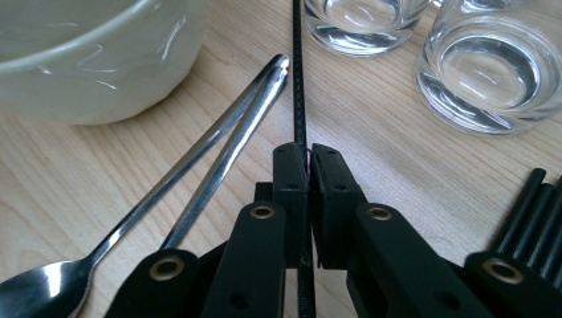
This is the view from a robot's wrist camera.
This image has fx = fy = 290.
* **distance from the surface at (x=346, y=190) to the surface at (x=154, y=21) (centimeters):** 8.4
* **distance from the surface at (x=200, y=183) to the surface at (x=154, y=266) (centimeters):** 7.4
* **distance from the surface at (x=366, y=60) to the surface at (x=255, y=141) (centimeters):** 7.5
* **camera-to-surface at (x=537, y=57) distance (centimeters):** 13.6
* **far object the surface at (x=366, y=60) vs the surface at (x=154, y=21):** surface at (x=366, y=60)
